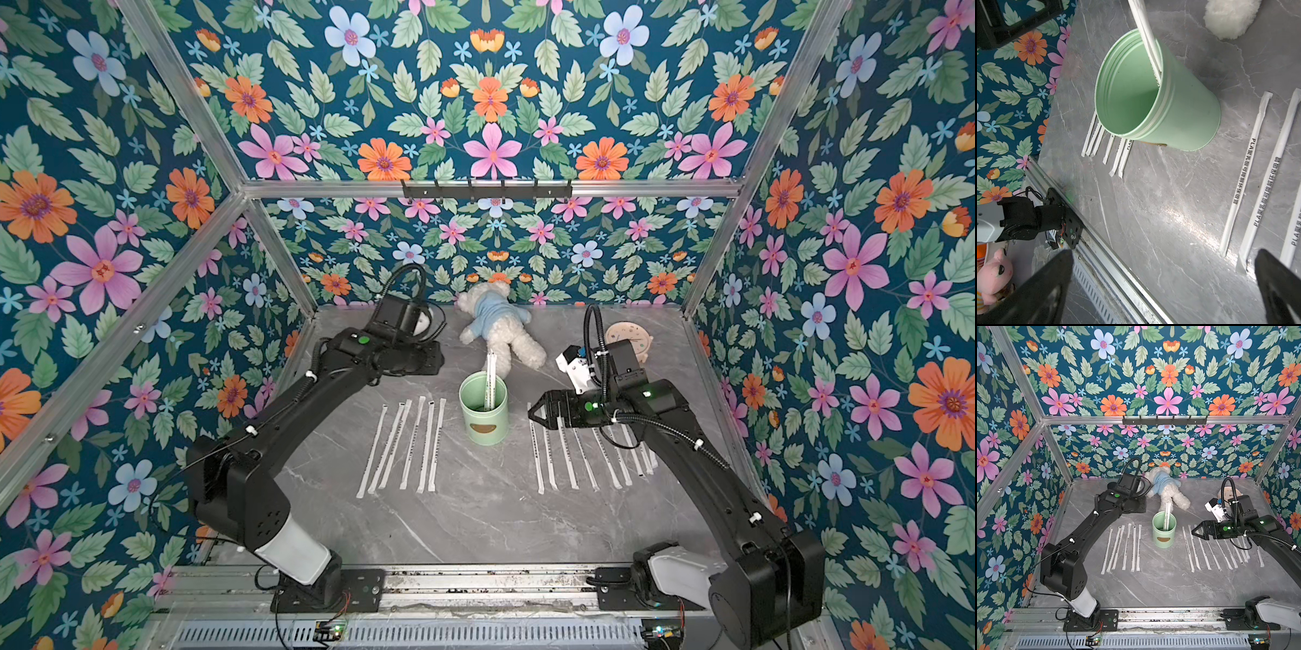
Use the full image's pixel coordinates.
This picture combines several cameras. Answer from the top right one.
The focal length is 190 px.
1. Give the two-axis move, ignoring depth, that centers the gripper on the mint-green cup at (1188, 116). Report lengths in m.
Right by 0.034 m, up by 0.028 m
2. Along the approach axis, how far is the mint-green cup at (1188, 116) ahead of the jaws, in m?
0.150 m
